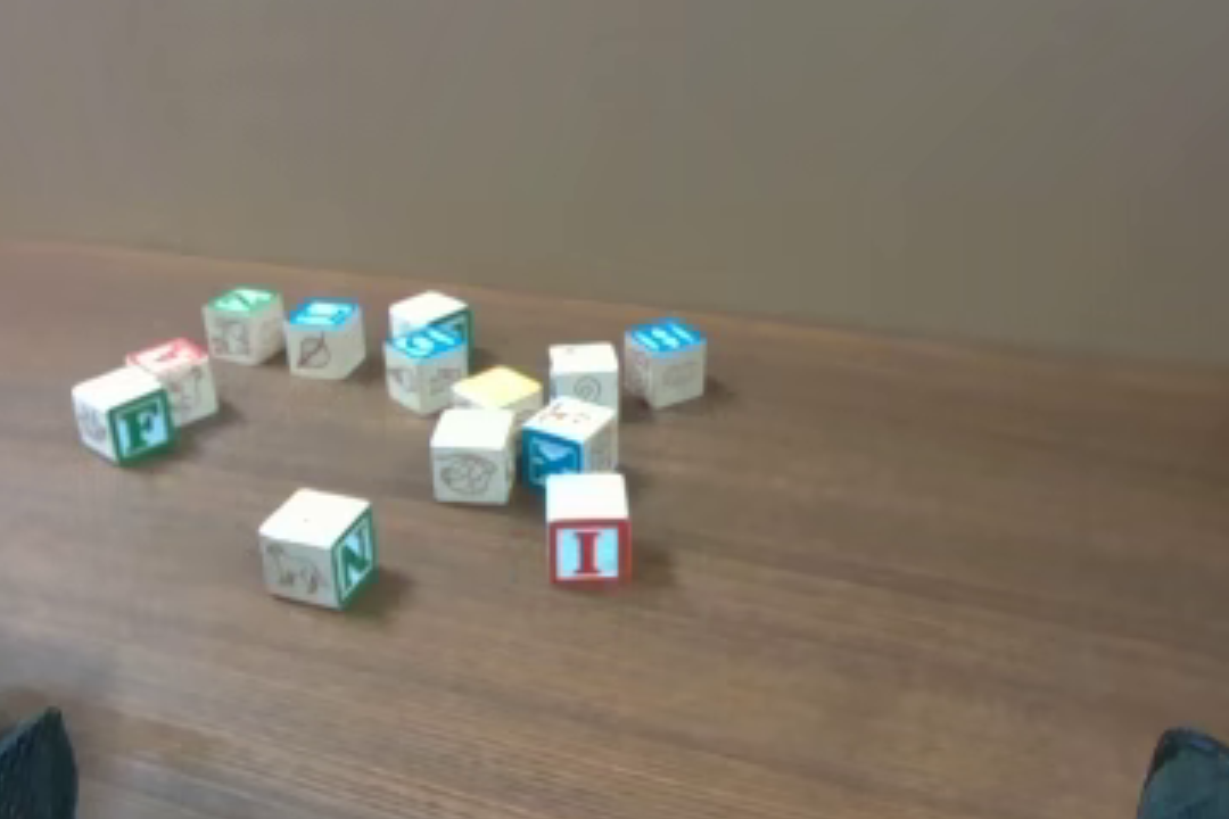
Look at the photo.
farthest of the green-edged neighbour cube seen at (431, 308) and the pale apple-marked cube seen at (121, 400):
the green-edged neighbour cube
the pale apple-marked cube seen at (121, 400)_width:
3.9cm
